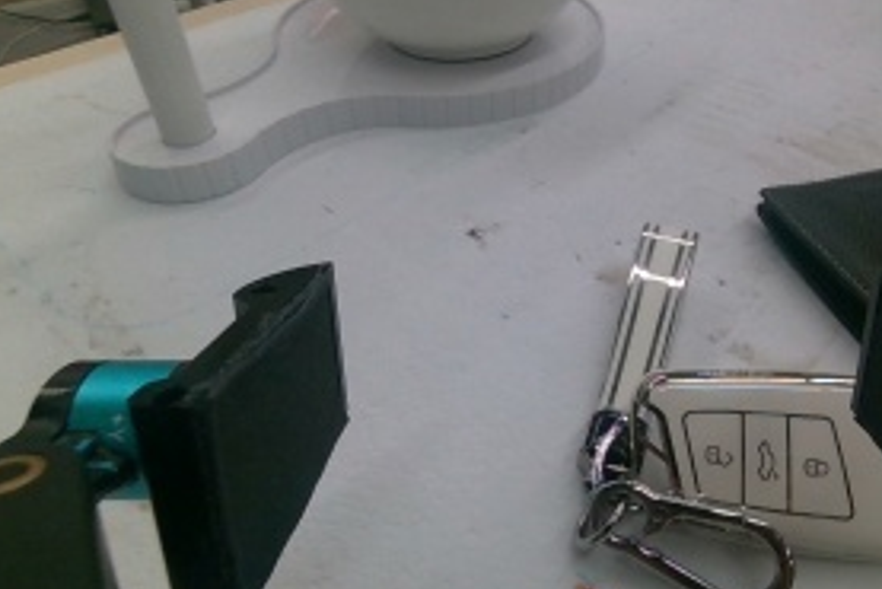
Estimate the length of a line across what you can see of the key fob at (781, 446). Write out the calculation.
Physical size ≈ 3.5 cm
Edge pixels: (781, 374), (781, 530)
Size in the image = 530 - 374 = 156 px
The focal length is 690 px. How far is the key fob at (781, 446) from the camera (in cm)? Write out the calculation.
Depth = focal length * physical size / size in the image = 690 * 3.5 / 156 = 15.5 cm
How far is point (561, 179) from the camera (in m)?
0.275
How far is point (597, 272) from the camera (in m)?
0.234
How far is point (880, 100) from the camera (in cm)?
33.2
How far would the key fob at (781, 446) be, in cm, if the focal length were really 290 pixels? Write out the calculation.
Depth = focal length * physical size / size in the image = 290 * 3.5 / 156 = 6.5 cm
